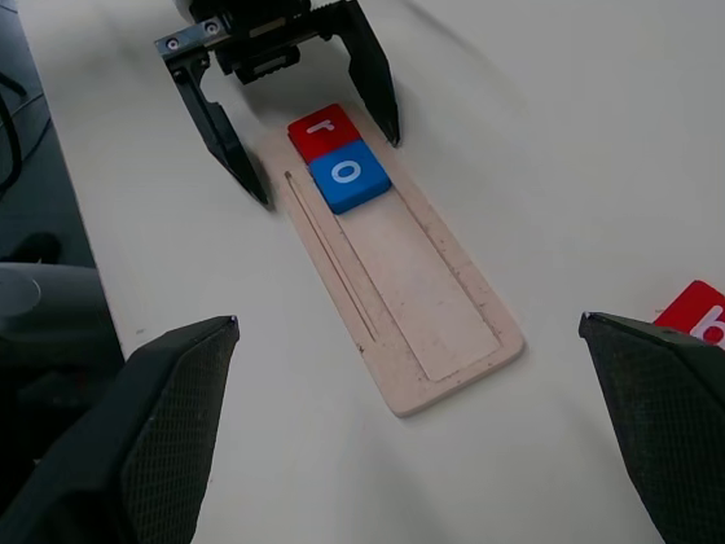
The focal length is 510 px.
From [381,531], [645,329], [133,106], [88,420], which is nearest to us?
[88,420]

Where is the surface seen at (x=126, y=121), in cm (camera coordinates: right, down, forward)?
(-13.8, -8.8, 29.7)

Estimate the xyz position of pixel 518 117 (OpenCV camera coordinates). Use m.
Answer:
(0.078, -0.078, 0.257)

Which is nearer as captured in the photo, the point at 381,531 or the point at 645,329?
the point at 645,329

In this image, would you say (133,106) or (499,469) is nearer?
(499,469)

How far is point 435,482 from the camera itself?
0.585 ft

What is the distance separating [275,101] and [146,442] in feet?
0.838

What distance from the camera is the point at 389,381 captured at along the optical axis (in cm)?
20.0

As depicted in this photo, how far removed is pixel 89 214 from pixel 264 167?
9.6 cm

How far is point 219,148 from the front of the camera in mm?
242

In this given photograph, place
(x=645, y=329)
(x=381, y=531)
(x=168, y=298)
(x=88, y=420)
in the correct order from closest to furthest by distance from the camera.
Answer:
(x=88, y=420) → (x=645, y=329) → (x=381, y=531) → (x=168, y=298)

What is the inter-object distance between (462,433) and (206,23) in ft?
0.690

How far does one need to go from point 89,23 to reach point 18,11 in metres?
0.070

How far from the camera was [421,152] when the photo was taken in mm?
256

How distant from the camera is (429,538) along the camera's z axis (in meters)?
0.169

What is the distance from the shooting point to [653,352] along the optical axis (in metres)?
0.080

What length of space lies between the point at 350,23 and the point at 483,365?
18.0 cm

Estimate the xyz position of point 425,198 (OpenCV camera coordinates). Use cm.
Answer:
(2.9, -3.4, 24.0)

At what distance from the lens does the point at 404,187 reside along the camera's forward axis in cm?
24.5

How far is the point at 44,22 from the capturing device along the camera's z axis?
361 mm

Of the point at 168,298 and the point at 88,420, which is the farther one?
the point at 168,298

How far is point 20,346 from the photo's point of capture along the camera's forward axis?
37.6 centimetres

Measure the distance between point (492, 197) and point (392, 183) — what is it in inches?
1.87
